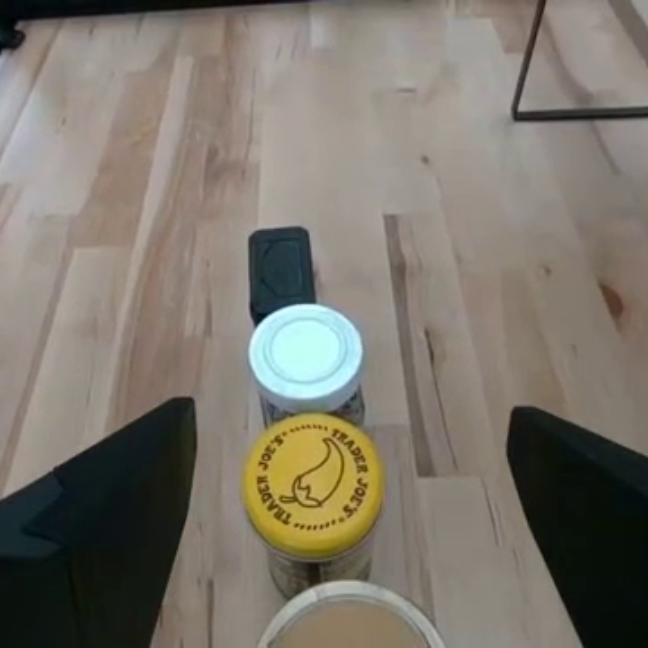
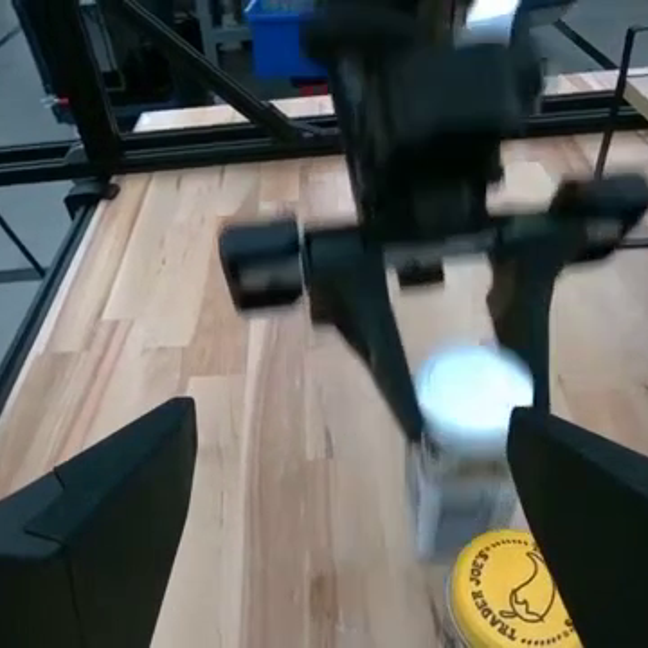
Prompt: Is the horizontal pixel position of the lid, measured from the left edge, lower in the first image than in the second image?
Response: yes

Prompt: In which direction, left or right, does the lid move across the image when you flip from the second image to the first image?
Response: left

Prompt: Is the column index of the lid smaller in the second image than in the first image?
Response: no

